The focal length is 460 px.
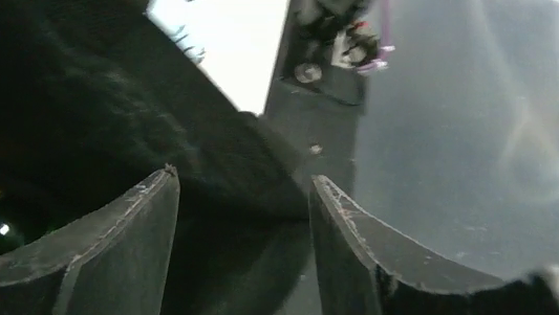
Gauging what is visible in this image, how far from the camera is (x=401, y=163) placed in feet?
1.989

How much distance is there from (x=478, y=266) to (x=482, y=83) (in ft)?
0.925

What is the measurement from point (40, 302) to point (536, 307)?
0.055 meters

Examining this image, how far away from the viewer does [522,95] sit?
727 millimetres

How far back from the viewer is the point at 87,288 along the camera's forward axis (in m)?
0.073

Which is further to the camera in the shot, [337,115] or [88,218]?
[337,115]

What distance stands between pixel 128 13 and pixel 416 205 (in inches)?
19.18

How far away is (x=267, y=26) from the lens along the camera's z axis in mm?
608

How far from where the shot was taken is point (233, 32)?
0.586m

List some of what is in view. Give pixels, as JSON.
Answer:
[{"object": "black tote", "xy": [77, 83]}]

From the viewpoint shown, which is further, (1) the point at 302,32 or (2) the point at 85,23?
(1) the point at 302,32

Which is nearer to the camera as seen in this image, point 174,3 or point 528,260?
point 174,3

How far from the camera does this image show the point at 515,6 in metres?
0.791

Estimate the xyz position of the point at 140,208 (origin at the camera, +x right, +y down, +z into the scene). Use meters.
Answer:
(-0.033, 0.012, 0.106)

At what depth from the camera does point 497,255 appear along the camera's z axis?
61.3cm

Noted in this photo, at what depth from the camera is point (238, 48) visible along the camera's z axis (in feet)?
1.908

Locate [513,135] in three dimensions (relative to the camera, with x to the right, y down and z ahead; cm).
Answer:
(34.9, -3.4, 69.2)

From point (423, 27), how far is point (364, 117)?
0.670 feet
